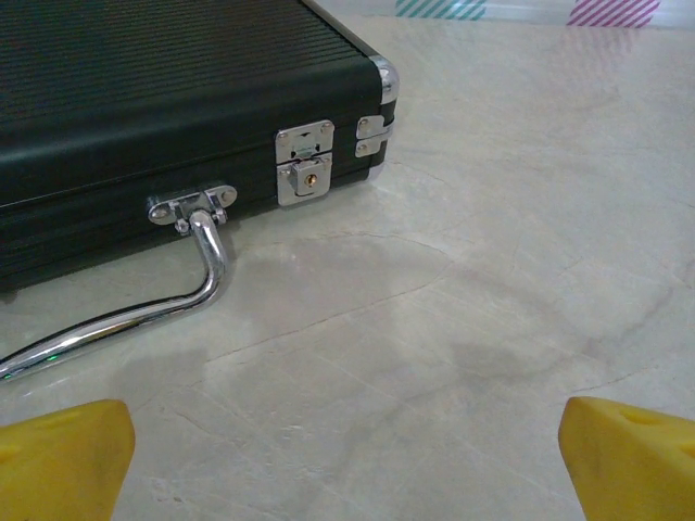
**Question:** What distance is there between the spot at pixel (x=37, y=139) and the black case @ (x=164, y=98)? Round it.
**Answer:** ~5 cm

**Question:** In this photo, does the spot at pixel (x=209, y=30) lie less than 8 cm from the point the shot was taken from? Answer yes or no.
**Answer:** No

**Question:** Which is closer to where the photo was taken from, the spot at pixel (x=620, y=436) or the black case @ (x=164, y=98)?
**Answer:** The spot at pixel (x=620, y=436)

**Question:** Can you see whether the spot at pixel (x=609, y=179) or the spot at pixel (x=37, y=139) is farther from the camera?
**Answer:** The spot at pixel (x=609, y=179)

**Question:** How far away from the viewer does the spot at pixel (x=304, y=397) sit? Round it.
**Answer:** ~16 cm

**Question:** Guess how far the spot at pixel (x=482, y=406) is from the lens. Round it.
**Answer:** ~16 cm

